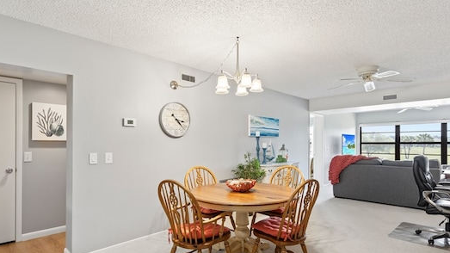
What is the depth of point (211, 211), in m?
2.889
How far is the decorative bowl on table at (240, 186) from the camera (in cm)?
260.5
